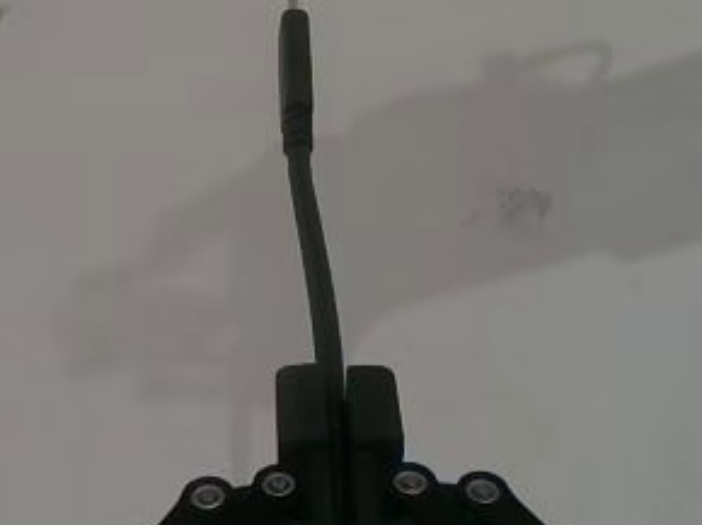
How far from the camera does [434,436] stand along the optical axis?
28.0 centimetres

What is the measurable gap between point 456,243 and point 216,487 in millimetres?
184

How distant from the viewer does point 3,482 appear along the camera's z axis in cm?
32.6

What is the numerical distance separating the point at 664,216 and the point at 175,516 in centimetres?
21.0

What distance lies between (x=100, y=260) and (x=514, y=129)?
6.34 inches

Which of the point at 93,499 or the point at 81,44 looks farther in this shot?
the point at 81,44

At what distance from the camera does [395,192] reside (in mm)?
332

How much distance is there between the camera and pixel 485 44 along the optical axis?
359 mm

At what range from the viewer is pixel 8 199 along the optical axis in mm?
399

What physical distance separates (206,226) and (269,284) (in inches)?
1.57

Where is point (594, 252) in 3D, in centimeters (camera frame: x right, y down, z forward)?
(7.5, -0.3, 30.0)

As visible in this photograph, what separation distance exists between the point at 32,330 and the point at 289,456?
0.233m

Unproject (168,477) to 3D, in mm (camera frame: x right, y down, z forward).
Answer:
(-59, 70, 304)

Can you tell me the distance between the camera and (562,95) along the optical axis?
0.337 metres

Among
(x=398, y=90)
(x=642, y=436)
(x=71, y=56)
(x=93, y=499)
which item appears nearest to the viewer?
(x=642, y=436)

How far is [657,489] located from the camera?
0.843 ft

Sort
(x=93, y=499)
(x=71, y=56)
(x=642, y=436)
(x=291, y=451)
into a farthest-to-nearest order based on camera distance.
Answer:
(x=71, y=56), (x=93, y=499), (x=642, y=436), (x=291, y=451)

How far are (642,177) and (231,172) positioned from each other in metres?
0.148

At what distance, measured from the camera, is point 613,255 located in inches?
11.75

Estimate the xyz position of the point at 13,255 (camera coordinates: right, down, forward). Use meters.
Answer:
(-0.137, -0.003, 0.379)

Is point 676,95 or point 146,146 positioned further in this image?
point 146,146

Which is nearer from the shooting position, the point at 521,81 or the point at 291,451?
the point at 291,451

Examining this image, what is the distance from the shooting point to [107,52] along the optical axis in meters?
0.425
